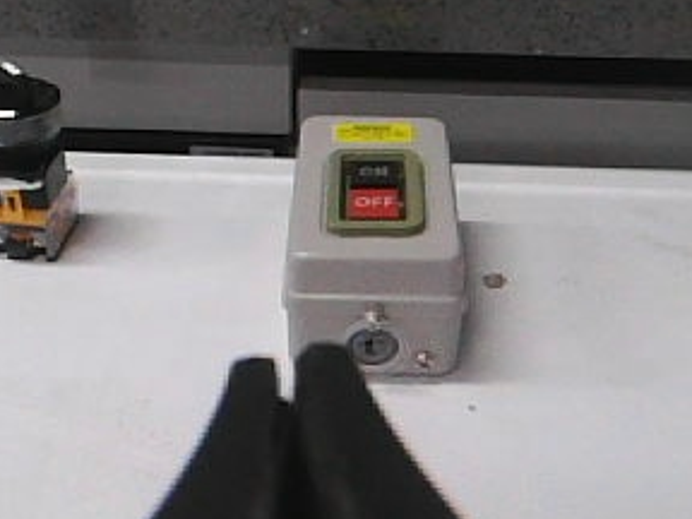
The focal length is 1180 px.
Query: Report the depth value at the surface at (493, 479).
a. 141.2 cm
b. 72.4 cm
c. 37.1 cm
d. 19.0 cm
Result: c
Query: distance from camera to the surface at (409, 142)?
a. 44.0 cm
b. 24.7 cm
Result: a
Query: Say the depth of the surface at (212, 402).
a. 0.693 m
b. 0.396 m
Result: b
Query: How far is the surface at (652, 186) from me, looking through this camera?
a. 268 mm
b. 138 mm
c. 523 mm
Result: c
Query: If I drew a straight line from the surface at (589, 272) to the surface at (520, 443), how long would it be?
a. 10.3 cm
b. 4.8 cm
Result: a
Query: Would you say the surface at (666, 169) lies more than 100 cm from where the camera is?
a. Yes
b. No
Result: b
